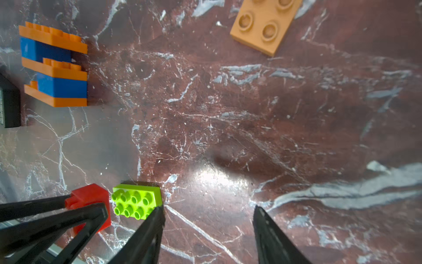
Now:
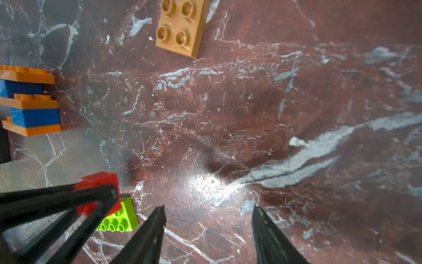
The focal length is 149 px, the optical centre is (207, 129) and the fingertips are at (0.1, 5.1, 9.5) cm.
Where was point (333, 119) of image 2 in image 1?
out of view
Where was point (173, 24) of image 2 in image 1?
[260, 13]
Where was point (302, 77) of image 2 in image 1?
[404, 100]
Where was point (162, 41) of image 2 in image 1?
[241, 30]
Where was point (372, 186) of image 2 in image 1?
out of view
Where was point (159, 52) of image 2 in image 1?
[226, 41]
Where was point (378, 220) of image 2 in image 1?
out of view
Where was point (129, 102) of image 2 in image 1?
[177, 89]
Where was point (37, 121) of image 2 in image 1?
[65, 92]
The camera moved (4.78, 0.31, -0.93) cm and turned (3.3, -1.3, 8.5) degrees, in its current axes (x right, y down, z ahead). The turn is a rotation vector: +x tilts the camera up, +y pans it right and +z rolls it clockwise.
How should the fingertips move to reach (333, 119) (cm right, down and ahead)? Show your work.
Same point in image 1: out of view, so can't triangulate
Depth by eye ≈ 8.4 cm
Right of the camera = (x − centre x) × depth / focal length = (333 − 207) × 8.4 / 149 = 7.1 cm
Down from the camera = (y − centre y) × depth / focal length = (119 − 129) × 8.4 / 149 = -0.6 cm
From the fingertips = (right, down, depth) − fingertips = (7.1, -0.6, 8.4) − (0.1, 5.1, 9.5) = (7.0, -5.7, -1.1) cm
Between the fingers? no
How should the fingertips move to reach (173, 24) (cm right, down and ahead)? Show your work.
Same point in image 1: (260, 13)
Lens distortion: small
Without the rotation = (260, 13) rotated by (-3.3, 1.3, -8.5) degrees = (245, 19)
Parallax in x = 245 − 173 = 72 px
Pixels from centre = 245 − 207 = 38 px
Depth = (focal length × move right − pixels from centre × move ahead) / parallax = (149 × 4.78 − 38 × (-0.93)) / 72 = (712.22 − (-35.34)) / 72 = 747.56 / 72 = 10.4 cm
Right of the camera ≈ -2.4 cm
Down from the camera ≈ -6.8 cm
From the fingertips = (right, down, depth) − fingertips = (-2.4, -6.8, 10.4) − (0.1, 5.1, 9.5) = (-2.5, -11.9, 0.9) cm
Between the fingers? no
